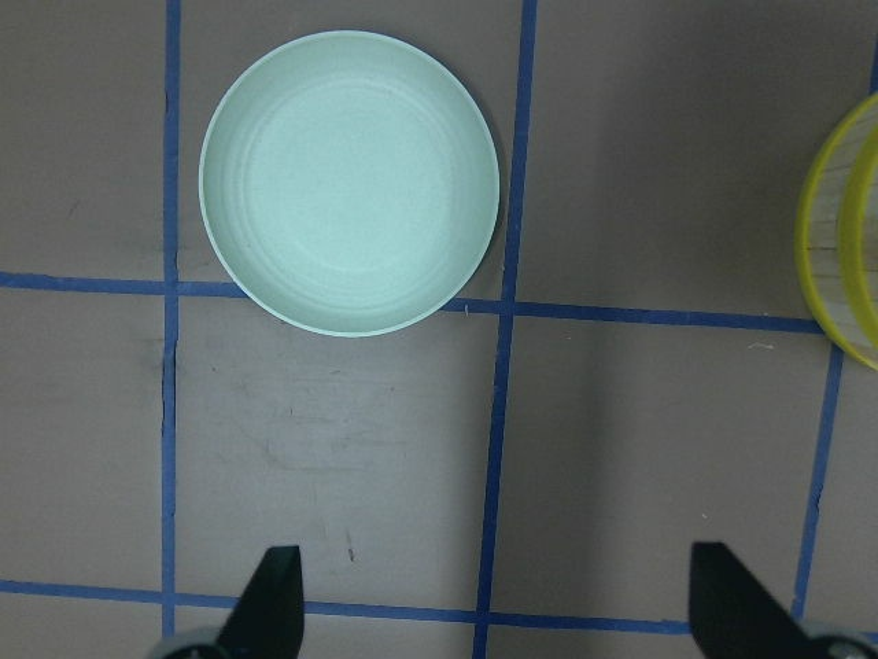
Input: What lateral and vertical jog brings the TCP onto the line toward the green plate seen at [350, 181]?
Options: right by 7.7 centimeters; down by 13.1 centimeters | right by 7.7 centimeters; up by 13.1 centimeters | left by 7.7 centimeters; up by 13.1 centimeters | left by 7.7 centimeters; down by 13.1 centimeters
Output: left by 7.7 centimeters; up by 13.1 centimeters
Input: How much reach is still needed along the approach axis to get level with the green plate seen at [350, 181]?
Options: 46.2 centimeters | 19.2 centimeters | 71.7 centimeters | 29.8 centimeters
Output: 29.8 centimeters
